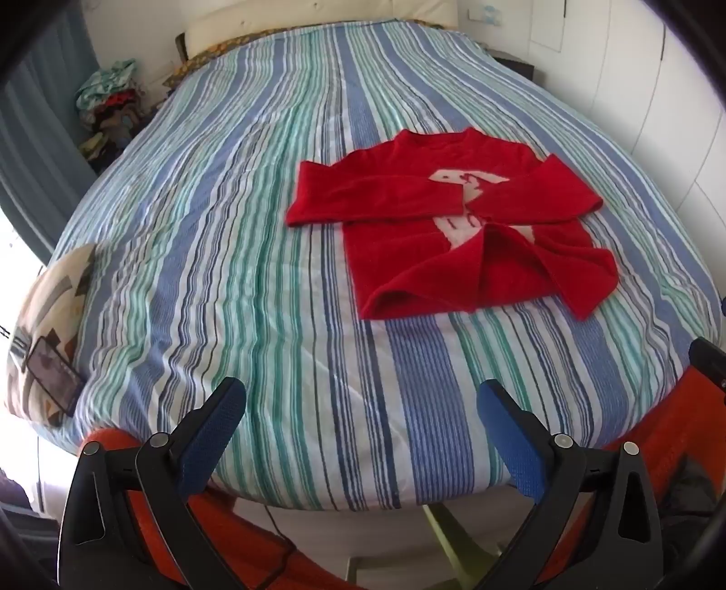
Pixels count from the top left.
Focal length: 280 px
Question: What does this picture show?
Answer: A two-fingered gripper is in front of a bed with a striped cover, where a partly folded red garment is laid out.

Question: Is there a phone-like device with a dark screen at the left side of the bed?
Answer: Yes, a device with a dark screen is at the left side of the bed.

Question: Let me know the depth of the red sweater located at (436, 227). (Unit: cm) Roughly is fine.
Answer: Roughly 34 cm from the viewpoint.

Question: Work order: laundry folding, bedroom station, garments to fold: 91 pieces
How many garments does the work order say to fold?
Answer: 91 pieces

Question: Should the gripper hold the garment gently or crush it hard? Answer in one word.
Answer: Gently

